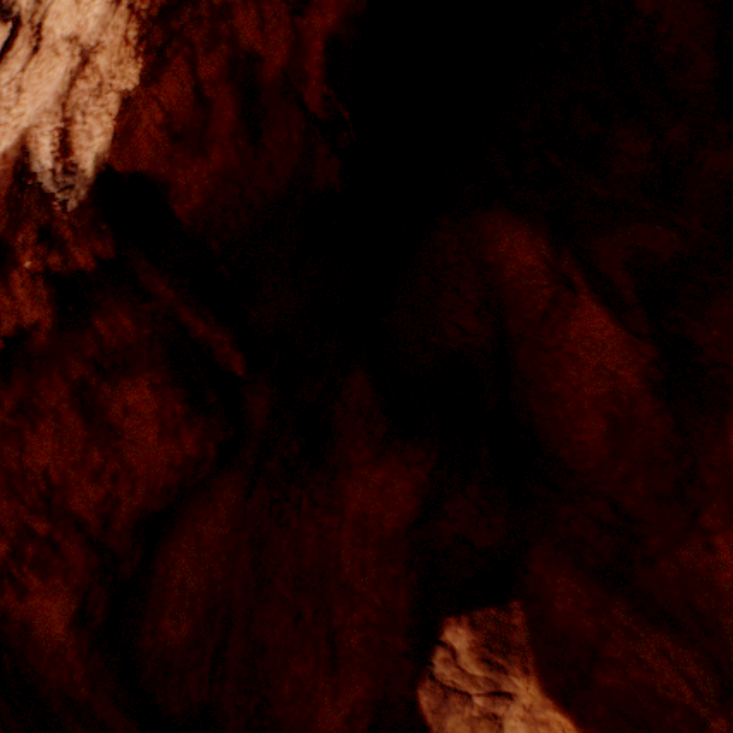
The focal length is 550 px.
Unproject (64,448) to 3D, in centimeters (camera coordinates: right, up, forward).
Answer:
(-167, -44, 293)

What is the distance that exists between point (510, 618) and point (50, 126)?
3.42 metres

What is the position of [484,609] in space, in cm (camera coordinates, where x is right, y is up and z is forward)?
(48, -100, 245)

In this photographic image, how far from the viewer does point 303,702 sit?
283cm

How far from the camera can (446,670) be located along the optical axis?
243cm

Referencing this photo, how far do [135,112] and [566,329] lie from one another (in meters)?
2.60

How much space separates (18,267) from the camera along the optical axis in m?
2.73

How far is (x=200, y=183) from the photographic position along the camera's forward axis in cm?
298

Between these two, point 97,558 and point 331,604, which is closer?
point 331,604

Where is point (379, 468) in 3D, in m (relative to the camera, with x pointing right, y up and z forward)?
(0.06, -0.54, 3.08)

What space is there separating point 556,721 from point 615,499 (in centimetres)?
98

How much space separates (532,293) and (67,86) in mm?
2966

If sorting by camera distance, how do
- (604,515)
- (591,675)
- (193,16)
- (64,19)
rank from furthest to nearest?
(64,19) → (193,16) → (604,515) → (591,675)

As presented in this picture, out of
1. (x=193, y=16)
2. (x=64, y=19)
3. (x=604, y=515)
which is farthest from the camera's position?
(x=64, y=19)

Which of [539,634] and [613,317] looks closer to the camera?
[539,634]

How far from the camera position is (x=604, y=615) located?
245cm

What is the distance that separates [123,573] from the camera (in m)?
3.12

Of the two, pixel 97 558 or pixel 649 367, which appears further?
pixel 97 558

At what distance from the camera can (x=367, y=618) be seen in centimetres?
269

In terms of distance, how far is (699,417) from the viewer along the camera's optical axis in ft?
8.76

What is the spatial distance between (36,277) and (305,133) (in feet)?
5.95

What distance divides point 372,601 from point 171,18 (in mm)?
3302

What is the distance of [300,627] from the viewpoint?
9.55 feet
